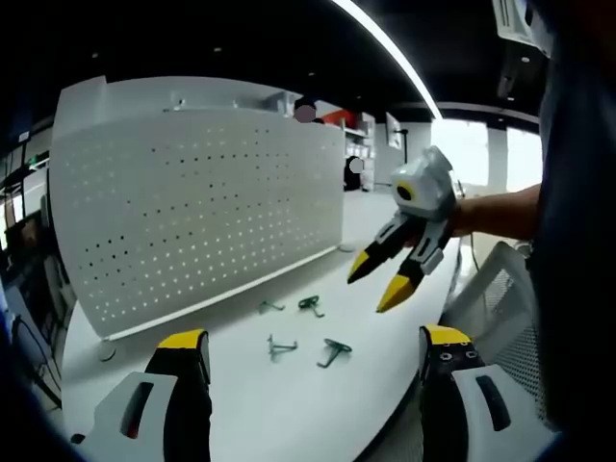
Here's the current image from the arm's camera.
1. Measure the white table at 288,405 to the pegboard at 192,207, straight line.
~13.2 inches
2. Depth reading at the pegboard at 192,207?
~12.3 inches
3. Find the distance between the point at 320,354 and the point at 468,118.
~230.3 inches
